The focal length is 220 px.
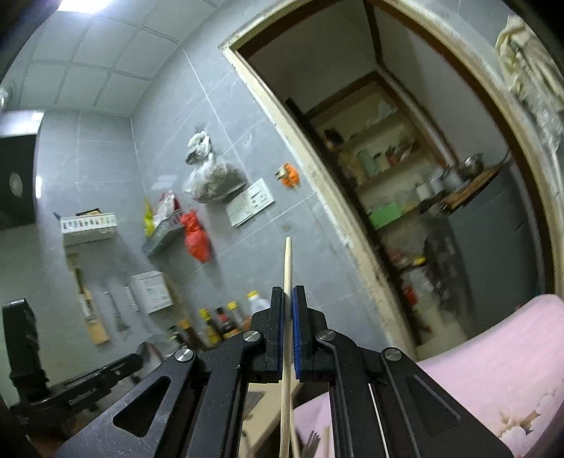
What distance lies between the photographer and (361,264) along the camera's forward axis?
1.860 ft

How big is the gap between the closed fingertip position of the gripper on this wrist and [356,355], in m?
0.070

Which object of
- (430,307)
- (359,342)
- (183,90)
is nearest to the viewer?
(359,342)

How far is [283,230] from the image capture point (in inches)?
25.24

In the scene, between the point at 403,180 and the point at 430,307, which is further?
the point at 403,180

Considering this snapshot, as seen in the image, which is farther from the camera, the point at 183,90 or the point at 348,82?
the point at 348,82

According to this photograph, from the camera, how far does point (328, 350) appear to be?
7.3cm

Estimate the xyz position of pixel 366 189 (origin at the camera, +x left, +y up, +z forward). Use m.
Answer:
(-0.726, 0.419, 1.762)

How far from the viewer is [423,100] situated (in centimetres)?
109.9

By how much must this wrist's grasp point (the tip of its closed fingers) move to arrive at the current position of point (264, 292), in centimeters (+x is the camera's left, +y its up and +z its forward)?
(6.4, -14.5, 57.2)

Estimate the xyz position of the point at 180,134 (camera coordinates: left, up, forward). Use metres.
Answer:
(0.447, 0.449, 0.789)

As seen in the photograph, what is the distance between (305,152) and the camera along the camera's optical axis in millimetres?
592

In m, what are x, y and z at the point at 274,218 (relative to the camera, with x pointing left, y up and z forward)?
(0.026, 0.058, 0.647)

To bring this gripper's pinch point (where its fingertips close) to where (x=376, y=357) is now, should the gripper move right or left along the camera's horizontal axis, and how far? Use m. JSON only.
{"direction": "right", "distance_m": 0.034}

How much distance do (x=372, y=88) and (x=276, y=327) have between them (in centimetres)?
214.6

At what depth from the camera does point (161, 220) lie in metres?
0.722

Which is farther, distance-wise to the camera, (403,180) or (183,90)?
(403,180)

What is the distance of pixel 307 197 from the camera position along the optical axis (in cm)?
59.8

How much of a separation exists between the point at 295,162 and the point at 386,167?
135.4 centimetres

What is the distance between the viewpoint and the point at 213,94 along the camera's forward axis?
2.257 ft

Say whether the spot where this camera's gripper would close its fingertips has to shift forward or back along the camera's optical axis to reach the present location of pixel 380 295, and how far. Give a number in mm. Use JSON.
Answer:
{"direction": "forward", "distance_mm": 427}

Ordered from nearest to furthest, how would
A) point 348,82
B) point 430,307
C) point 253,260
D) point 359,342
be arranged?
point 359,342 < point 253,260 < point 430,307 < point 348,82

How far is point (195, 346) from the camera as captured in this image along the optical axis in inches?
24.81

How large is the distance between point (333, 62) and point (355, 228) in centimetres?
178.5

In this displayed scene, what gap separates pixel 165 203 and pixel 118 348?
595mm

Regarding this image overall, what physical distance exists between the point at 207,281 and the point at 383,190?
157.5 cm

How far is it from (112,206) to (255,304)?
78.7 centimetres
